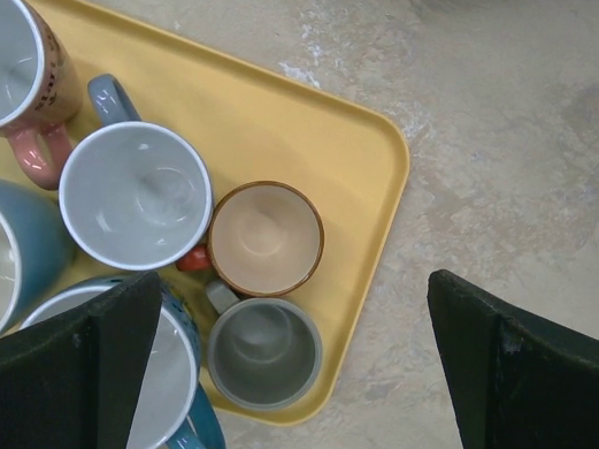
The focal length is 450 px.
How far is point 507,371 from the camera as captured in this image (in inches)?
3.69

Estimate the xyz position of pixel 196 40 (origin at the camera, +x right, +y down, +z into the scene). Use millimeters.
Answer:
(-67, -118, 291)

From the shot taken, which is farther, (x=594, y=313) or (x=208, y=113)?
(x=594, y=313)

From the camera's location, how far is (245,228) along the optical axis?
11.57 inches

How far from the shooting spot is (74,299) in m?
0.19

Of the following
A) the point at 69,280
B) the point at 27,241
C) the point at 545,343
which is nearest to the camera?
the point at 545,343

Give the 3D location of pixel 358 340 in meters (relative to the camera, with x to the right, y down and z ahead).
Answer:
(0.042, 0.083, 0.323)

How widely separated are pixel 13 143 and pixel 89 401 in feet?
0.56

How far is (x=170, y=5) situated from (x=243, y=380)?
0.24 meters

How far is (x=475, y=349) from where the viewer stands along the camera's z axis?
0.364 ft

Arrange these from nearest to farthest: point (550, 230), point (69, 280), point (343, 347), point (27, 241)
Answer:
point (27, 241), point (69, 280), point (343, 347), point (550, 230)

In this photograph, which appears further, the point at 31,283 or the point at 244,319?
the point at 244,319

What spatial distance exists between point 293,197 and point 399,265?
0.359 feet

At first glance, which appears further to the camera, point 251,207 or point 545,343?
point 251,207

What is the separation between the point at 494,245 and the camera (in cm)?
33.0

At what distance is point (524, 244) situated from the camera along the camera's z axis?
33.3 centimetres

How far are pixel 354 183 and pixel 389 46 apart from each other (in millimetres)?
96

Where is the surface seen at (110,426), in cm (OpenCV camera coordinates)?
(-4.6, 5.0, 10.9)

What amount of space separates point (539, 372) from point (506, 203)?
273 mm

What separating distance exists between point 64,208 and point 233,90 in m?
0.14

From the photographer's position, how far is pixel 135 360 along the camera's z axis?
0.410 ft

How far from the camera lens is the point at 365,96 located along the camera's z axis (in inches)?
12.16

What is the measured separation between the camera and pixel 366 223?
31.3cm
